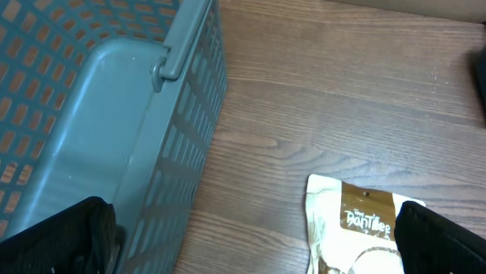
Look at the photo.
The lateral move that lines the hand up with the packet is 12.6 cm to the right.
